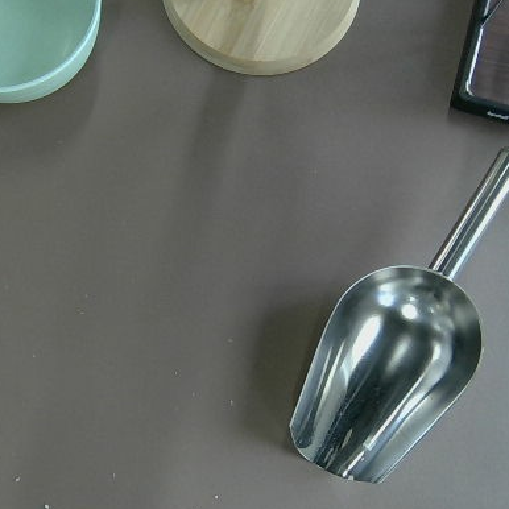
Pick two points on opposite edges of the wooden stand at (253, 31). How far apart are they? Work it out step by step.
True size ≈ 12.5 cm
Endpoints: (177, 31), (346, 31)
Apparent size = 346 − 177 = 169 px
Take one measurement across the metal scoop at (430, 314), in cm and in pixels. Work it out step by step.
True size ≈ 8.3 cm
Endpoints: (360, 279), (481, 340)
Apparent size = √((481 − 360)² + (340 − 279)²) = 136 px
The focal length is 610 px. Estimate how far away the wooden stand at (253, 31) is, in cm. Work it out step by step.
Distance = focal length × true size ÷ apparent size = 610 × 12.5 ÷ 169 = 45.1 cm
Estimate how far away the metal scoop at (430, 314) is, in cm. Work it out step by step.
Distance = focal length × true size ÷ apparent size = 610 × 8.3 ÷ 136 = 37.2 cm
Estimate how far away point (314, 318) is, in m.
0.427
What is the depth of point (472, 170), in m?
0.445
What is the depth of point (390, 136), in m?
0.447
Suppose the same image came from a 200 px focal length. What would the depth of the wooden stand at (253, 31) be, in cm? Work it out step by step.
Distance = focal length × true size ÷ apparent size = 200 × 12.5 ÷ 169 = 14.8 cm
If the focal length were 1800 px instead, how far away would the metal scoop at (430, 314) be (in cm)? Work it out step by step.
Distance = focal length × true size ÷ apparent size = 1800 × 8.3 ÷ 136 = 109.9 cm
